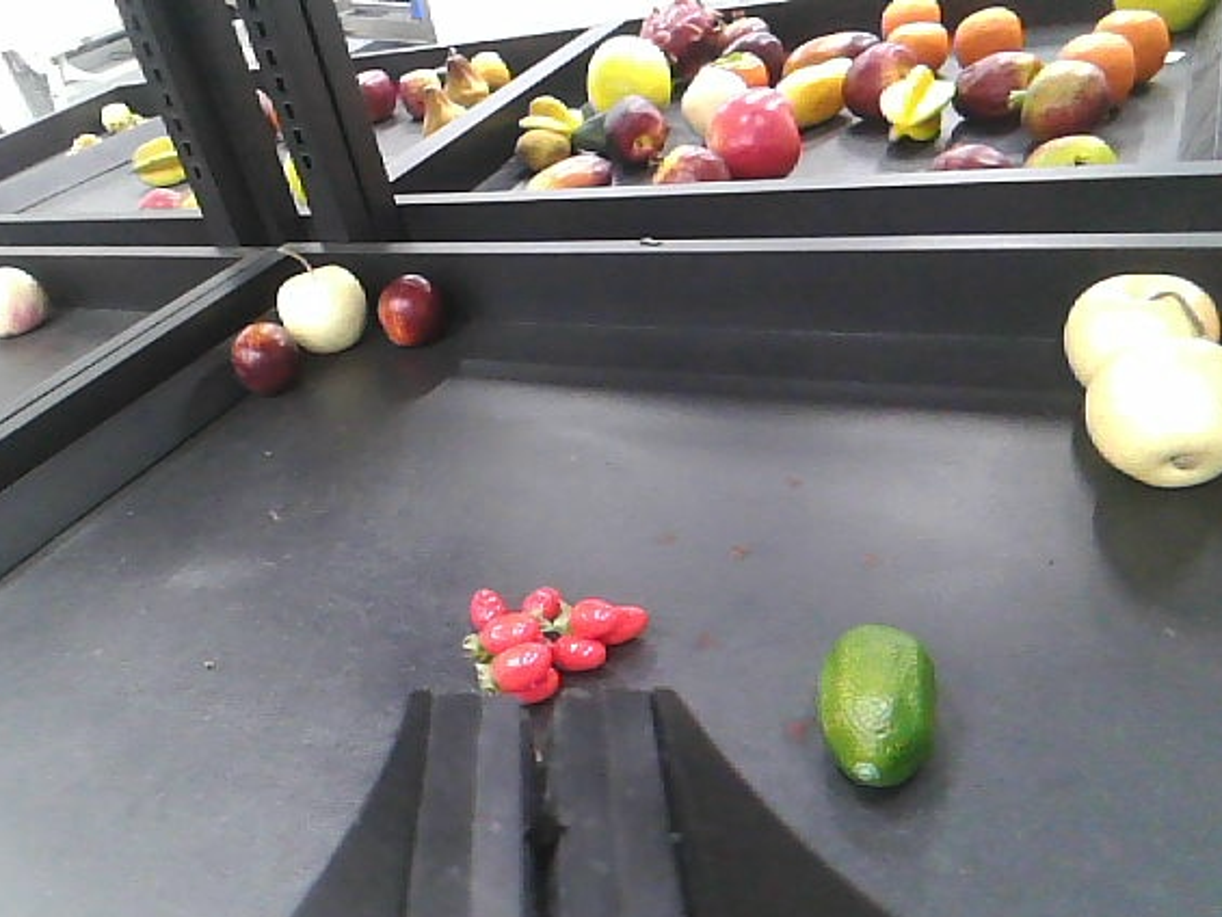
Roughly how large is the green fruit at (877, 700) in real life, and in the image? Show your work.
Physical size ≈ 7.4 cm
Edges: (877, 626), (877, 786)
Apparent size = 786 - 626 = 160 px
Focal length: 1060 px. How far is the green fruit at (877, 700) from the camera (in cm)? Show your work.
Distance = focal length · physical size / apparent size = 1060 · 7.4 / 160 = 49.0 cm
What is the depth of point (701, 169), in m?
1.028
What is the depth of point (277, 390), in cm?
96.1
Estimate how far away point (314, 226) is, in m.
1.081
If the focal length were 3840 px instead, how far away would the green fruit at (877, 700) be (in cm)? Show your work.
Distance = focal length · physical size / apparent size = 3840 · 7.4 / 160 = 177.6 cm
